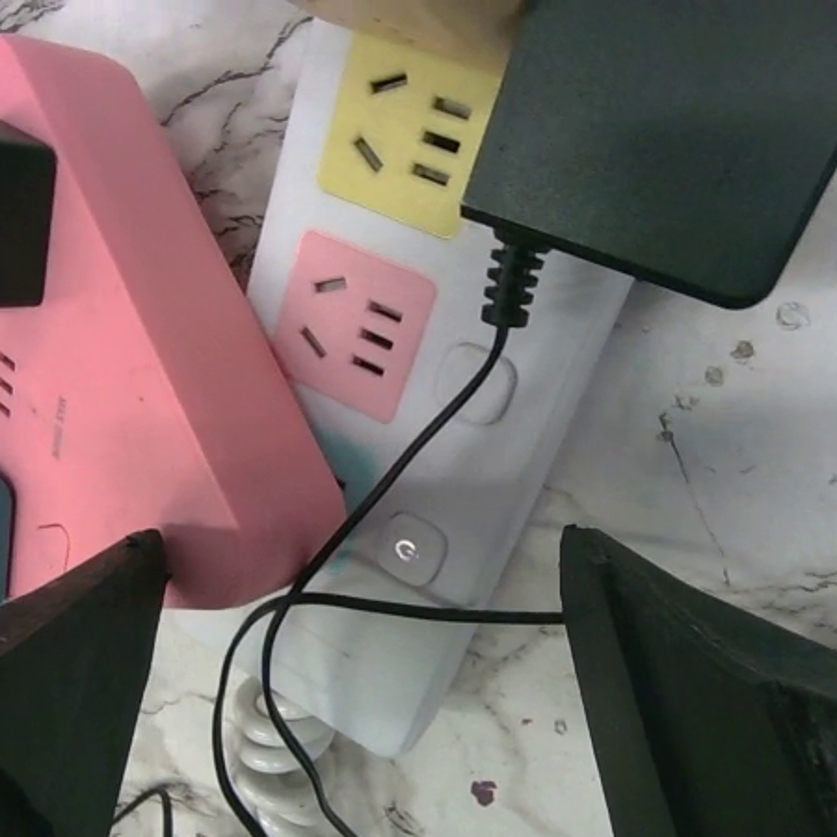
Q1. For this image, determine the depth of the pink power strip located at (x=129, y=400). In cm, please. Just the number.
A1. 15.0

Q2. can u tell if the pink power strip located at (x=129, y=400) is left or right of gripper
A2. left

